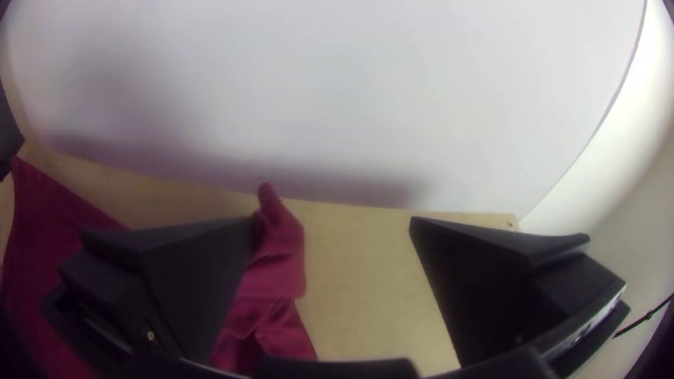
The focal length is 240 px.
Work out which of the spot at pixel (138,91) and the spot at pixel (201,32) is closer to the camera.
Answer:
The spot at pixel (201,32) is closest.
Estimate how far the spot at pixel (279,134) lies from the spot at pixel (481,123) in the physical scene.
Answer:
It's about 31.0 centimeters.
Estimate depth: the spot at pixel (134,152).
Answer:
Roughly 38.2 centimeters from the viewpoint.
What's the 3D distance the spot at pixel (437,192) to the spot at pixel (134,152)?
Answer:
Roughly 64.0 centimeters in a straight line.
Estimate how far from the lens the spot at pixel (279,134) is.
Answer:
That's 35.0 centimeters.
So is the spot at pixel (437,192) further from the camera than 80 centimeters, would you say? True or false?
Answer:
False
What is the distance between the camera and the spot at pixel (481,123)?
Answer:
I'd say 32.3 centimeters.
